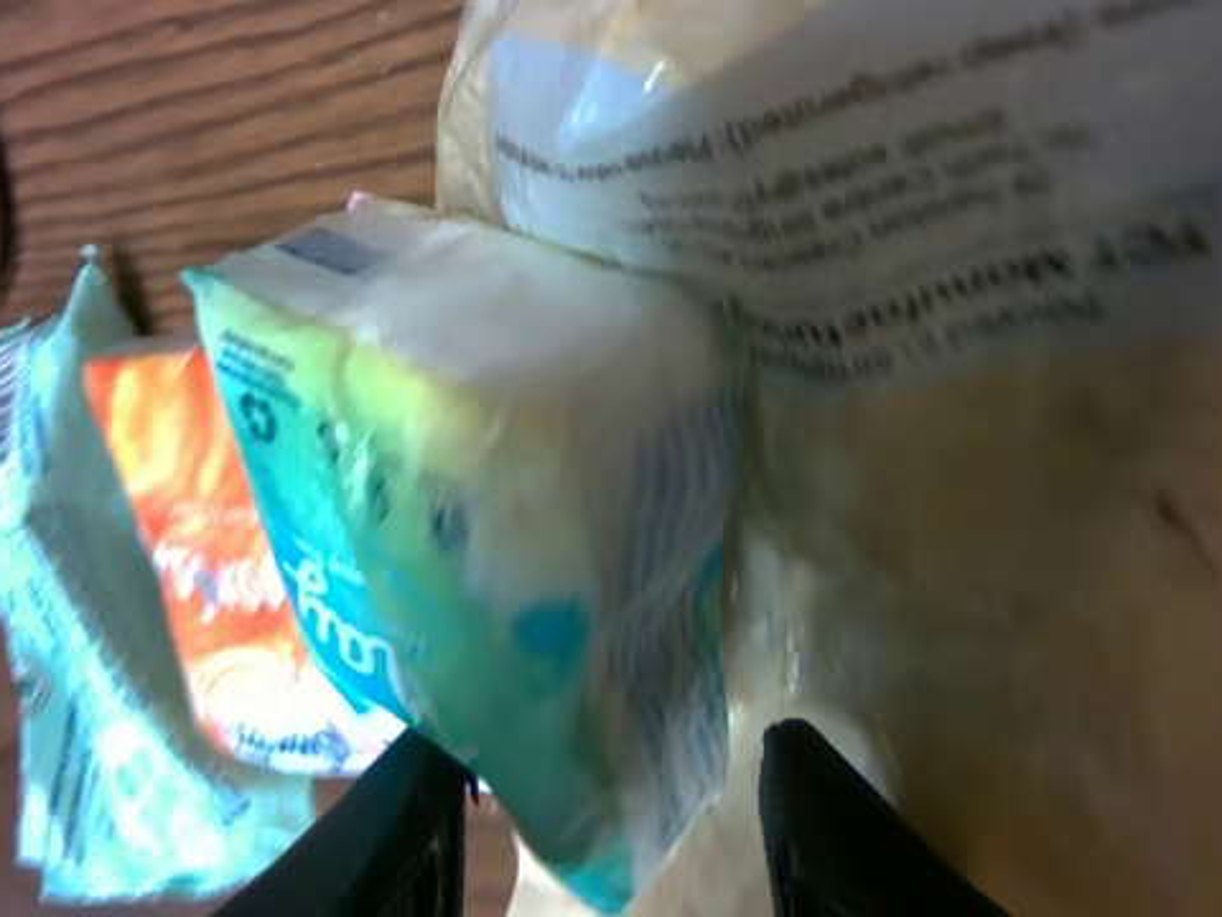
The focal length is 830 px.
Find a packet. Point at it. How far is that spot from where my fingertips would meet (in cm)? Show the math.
Where the fingertips would meet: pixel (632, 758), depth ≈ 9.5 cm
Packet: pixel (276, 717), depth ≈ 13.5 cm
Ahead = object depth - fingertip depth = 13.5 - 9.5 = 4.0 cm
Right of the fingertips ≈ -5.9 cm
Down from the fingertips ≈ 0.8 cm
Straight-line distance = √(ahead² + right² + down²) = √(4.0² + (-5.9)² + 0.8²) = 7.2 cm
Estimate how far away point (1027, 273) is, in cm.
9.2
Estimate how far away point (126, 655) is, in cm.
14.4
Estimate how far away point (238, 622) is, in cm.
12.9
